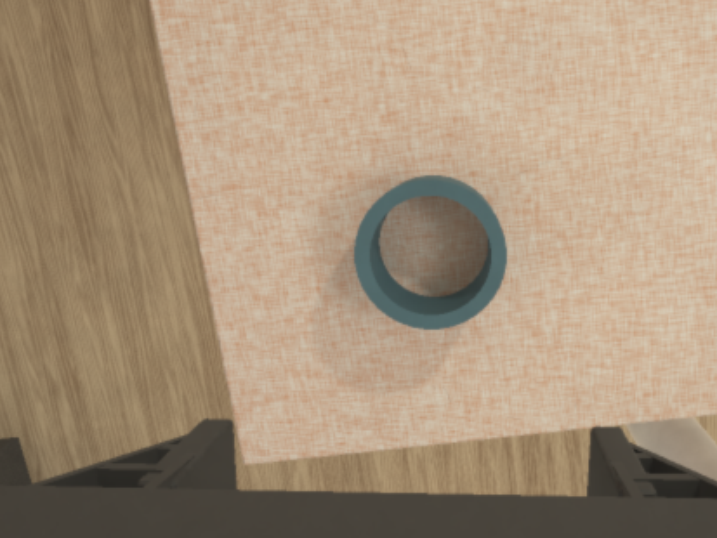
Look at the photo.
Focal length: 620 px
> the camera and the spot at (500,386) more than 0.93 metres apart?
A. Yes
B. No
B
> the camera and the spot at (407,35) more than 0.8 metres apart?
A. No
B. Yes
A
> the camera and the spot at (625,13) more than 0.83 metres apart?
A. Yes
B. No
B
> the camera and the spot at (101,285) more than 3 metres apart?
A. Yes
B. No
B
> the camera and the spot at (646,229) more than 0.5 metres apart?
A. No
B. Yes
A
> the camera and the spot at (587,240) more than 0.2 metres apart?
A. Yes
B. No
A
